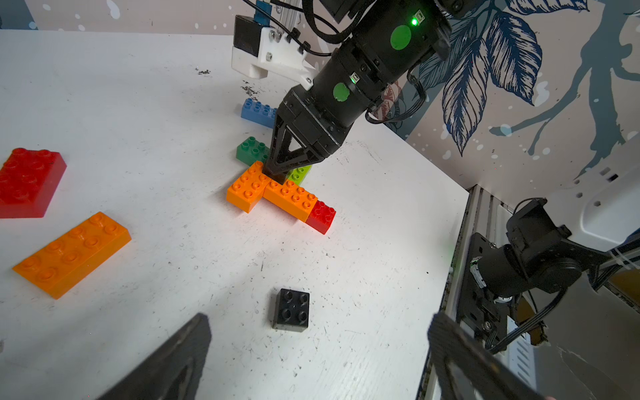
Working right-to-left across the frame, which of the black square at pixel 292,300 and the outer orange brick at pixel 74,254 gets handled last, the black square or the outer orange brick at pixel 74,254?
The outer orange brick.
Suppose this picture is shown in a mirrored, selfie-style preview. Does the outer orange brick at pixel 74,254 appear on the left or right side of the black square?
Right.
